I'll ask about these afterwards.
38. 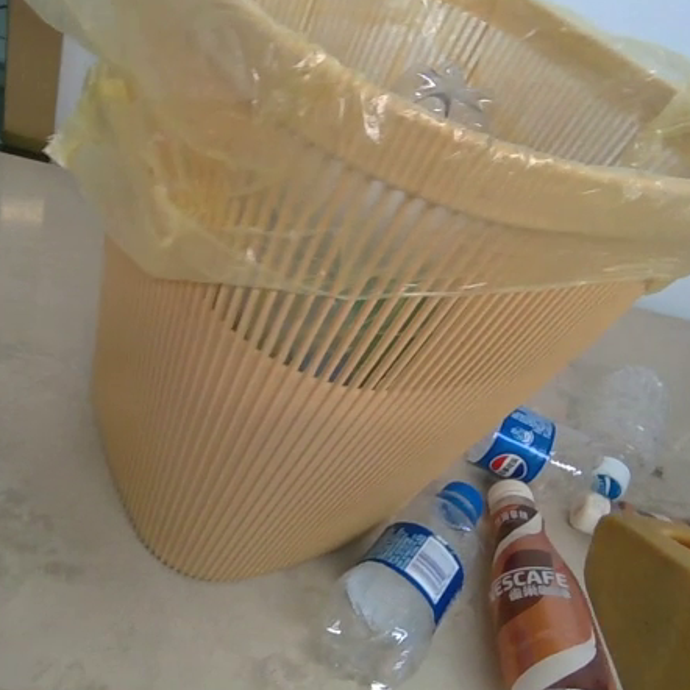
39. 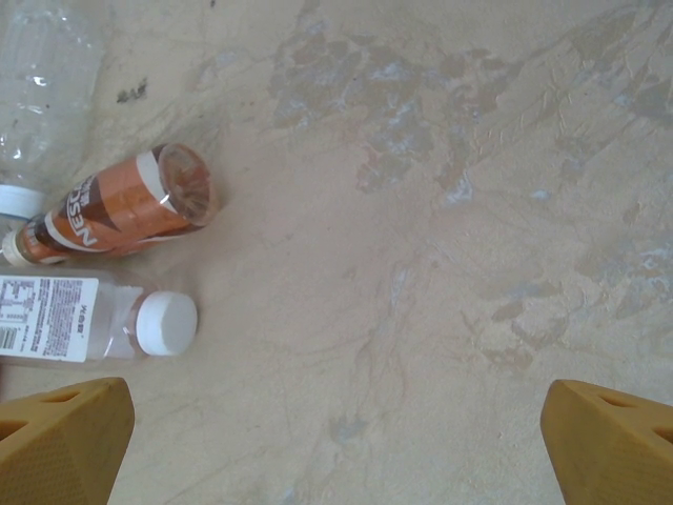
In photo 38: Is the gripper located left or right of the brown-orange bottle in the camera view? left
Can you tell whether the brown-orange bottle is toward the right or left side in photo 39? left
